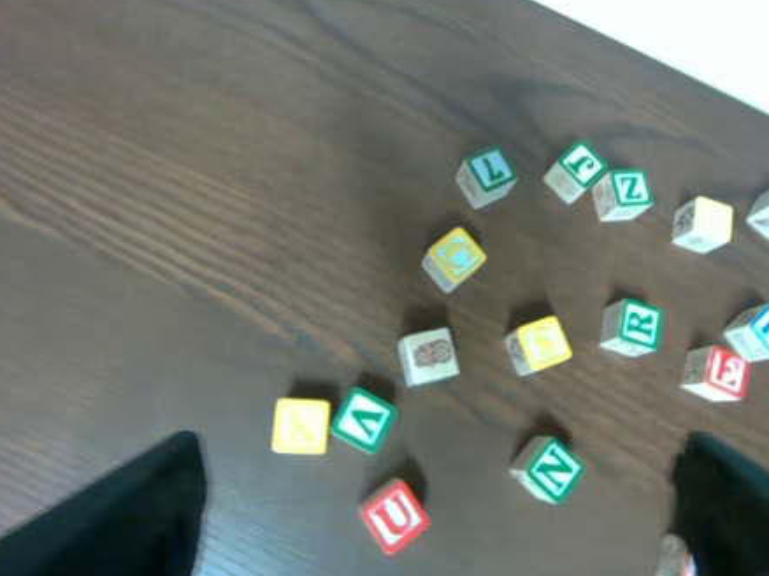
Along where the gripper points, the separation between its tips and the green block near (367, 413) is 7.8 in.
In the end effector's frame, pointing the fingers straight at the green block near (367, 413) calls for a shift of 1.6 in to the left and 6.3 in down.
